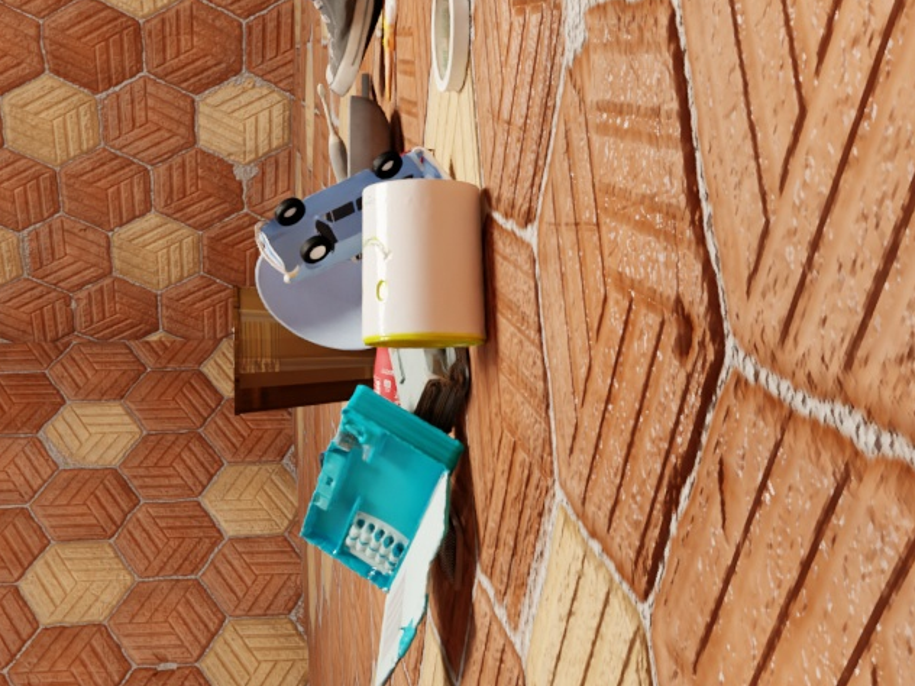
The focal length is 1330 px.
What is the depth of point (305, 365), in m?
1.281
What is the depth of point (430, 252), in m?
0.852
